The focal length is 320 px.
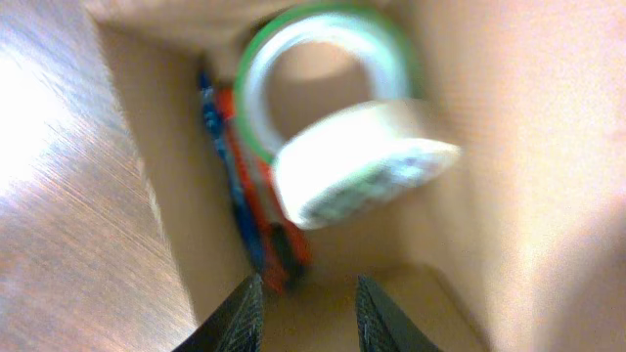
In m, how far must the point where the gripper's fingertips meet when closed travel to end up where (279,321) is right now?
0.148

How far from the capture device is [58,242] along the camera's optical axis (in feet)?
0.807

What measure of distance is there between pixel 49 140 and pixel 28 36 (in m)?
0.069

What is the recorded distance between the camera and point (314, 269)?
0.797 ft

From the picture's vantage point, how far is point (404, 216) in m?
0.231

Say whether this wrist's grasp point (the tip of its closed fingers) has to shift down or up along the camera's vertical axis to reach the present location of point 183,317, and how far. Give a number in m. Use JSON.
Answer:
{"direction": "down", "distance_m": 0.083}

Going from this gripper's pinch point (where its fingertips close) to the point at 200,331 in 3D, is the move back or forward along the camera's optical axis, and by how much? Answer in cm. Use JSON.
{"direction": "back", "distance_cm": 3.3}

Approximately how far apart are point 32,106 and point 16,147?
35 millimetres

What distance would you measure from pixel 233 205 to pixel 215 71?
9.4 cm

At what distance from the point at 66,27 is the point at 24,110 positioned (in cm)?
6.7

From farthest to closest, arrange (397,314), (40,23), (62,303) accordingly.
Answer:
1. (62,303)
2. (40,23)
3. (397,314)

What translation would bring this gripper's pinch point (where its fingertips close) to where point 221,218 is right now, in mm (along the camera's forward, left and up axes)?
(115, 58, 6)

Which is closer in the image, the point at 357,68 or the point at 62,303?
the point at 357,68

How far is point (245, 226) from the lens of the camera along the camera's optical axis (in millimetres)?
233

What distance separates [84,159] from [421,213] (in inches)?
9.73

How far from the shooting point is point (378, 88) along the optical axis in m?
0.210

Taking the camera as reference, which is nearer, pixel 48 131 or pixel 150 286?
pixel 48 131

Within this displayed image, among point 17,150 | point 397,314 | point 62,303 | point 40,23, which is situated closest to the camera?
point 397,314

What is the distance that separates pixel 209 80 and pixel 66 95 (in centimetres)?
10.3

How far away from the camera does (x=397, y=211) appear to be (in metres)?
0.230

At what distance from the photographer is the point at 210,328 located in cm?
6.3

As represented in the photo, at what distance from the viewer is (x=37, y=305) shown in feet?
0.855

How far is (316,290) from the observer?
0.243 m

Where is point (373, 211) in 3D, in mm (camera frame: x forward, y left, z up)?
(231, -46, -27)

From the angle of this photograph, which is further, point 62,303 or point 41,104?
point 62,303

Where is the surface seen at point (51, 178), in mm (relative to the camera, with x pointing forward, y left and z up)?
(234, 192, -3)

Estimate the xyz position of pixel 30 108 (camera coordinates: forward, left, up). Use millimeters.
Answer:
(222, 197, 47)
